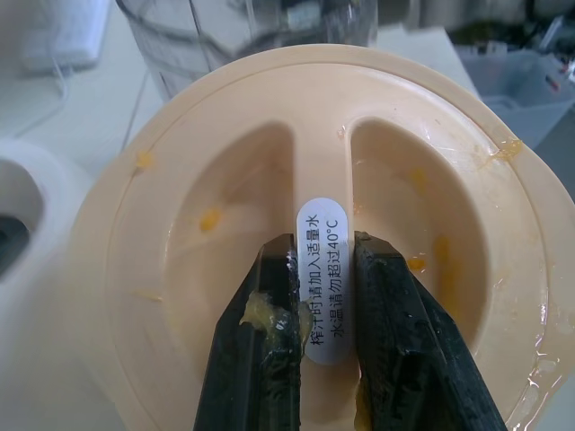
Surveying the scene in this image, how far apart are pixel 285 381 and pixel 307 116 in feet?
0.242

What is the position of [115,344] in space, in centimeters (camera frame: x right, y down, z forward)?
(-4.4, 3.4, 9.1)

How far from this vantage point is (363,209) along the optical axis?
116mm

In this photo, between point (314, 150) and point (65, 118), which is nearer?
point (314, 150)

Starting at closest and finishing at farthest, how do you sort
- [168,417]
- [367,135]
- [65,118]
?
[168,417]
[367,135]
[65,118]

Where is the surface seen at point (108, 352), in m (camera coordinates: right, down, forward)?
(-0.046, 0.036, 0.091)

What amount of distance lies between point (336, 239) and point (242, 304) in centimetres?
3.1

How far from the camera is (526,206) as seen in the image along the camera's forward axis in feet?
0.327

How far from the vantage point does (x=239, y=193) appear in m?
0.112

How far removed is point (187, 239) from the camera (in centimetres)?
10.5

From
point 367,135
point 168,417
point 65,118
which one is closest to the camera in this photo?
point 168,417

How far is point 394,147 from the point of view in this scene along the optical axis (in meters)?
0.111

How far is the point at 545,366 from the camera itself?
87 millimetres

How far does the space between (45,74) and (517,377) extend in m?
0.554

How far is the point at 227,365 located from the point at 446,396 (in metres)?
0.036

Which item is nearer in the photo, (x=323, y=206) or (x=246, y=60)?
(x=323, y=206)

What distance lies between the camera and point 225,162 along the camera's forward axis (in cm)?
10.8

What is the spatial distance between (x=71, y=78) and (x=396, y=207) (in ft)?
1.549

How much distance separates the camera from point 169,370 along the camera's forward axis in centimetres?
8.8

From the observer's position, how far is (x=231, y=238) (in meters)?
0.110

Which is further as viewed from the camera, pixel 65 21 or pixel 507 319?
pixel 65 21

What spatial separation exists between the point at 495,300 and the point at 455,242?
19 mm

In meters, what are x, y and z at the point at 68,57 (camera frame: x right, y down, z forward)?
(-0.271, -0.197, 0.440)
